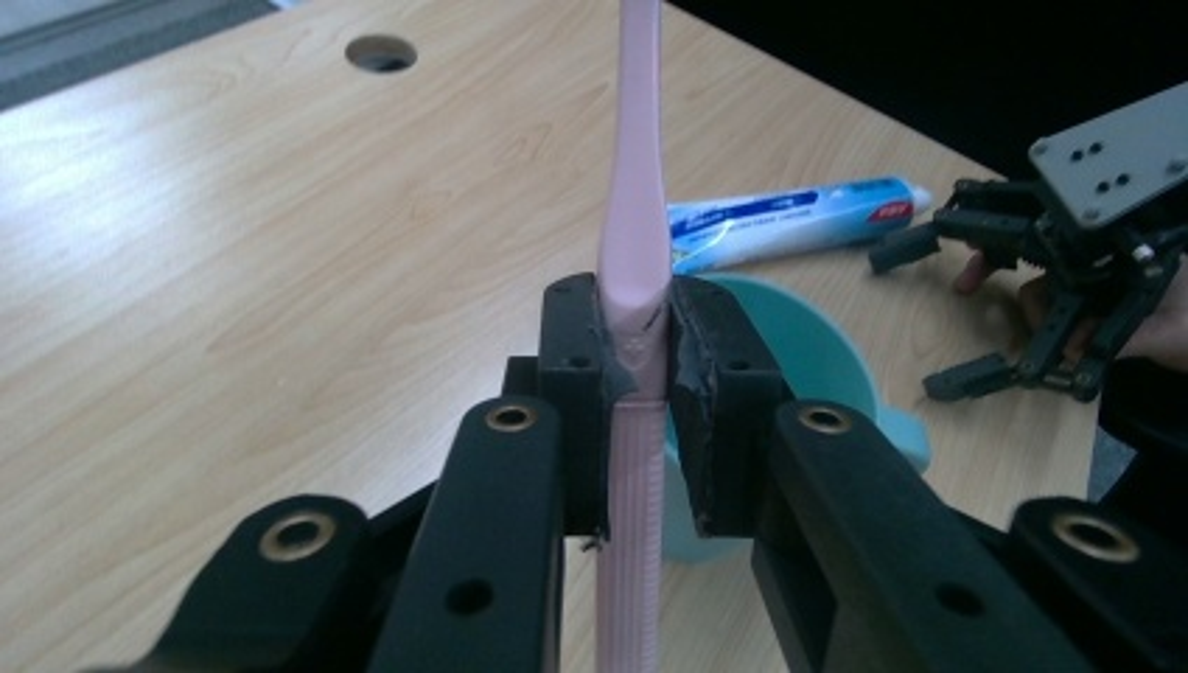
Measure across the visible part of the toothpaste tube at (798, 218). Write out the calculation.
Real span ≈ 3.8 cm
Edge pixels: (795, 191), (803, 252)
Span in pixels = √((803 − 795)² + (252 − 191)²) = 62 px
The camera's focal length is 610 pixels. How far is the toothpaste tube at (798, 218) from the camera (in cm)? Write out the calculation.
Depth = focal length × real span / span in pixels = 610 × 3.8 / 62 = 37.4 cm
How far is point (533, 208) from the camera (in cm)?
37.0
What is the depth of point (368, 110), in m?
0.395
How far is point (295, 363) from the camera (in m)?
0.284
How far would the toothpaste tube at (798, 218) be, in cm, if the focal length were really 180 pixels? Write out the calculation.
Depth = focal length × real span / span in pixels = 180 × 3.8 / 62 = 11.0 cm
